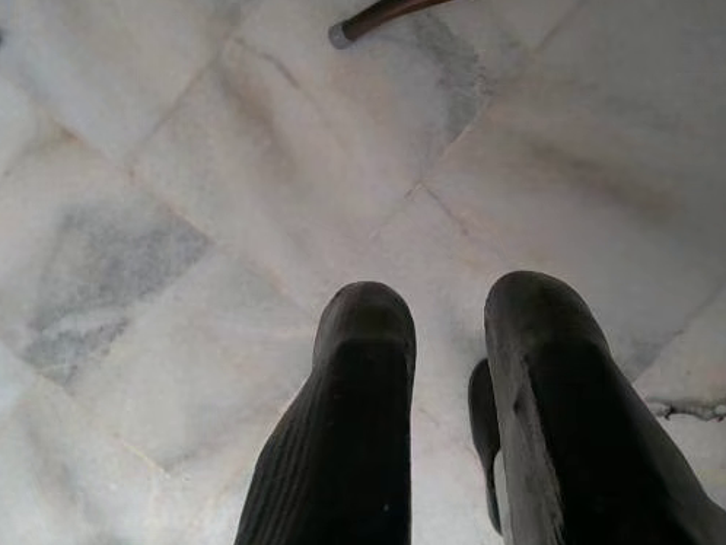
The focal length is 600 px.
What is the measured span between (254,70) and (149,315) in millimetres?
314

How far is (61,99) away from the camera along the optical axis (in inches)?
29.42

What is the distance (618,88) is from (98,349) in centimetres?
67.3

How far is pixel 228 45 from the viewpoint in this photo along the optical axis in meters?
0.721

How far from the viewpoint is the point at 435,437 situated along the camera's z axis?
0.651 m

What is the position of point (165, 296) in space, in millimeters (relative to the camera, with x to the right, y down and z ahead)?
(-229, 28, 707)

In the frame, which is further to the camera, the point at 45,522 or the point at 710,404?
the point at 45,522

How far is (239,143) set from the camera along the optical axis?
0.699 m

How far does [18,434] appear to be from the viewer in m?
0.729

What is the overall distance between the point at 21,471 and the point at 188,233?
348 millimetres

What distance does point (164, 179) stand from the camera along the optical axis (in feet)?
2.334

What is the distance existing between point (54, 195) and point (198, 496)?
394 millimetres

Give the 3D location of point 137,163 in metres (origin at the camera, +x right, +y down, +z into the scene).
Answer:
(-0.264, -0.128, 0.718)

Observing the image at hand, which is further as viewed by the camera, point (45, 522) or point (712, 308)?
point (45, 522)

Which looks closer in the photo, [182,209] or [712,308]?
[712,308]

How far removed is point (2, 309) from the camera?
0.738 metres

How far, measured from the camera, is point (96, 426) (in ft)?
2.343

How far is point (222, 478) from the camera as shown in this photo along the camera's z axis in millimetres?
687

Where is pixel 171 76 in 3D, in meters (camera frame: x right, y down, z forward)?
(-0.228, -0.234, 0.725)

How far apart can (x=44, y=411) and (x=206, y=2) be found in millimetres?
525

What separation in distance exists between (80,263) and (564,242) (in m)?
0.565
